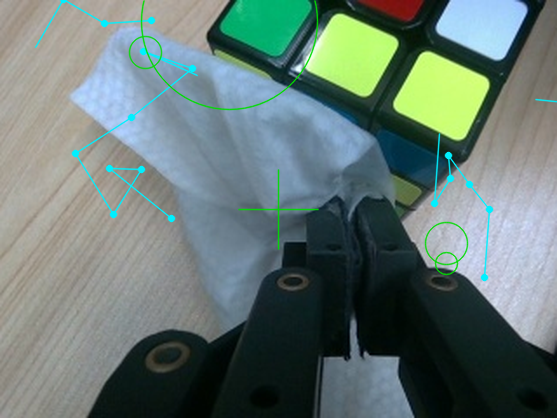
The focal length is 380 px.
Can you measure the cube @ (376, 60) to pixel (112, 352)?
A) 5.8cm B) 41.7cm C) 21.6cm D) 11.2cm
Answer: D
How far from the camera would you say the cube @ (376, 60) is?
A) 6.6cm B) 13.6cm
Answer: A
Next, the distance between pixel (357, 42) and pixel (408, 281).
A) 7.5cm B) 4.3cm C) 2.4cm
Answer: B
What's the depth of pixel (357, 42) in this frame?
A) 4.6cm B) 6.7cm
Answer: B
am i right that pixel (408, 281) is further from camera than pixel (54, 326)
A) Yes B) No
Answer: B
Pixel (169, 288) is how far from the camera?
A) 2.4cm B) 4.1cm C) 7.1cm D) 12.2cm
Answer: D
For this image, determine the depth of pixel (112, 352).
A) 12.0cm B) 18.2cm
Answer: A
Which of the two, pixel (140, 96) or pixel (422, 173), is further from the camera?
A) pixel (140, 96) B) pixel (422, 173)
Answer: A
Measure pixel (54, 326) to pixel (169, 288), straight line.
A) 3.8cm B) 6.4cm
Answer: A
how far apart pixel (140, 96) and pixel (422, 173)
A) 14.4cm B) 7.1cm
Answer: B
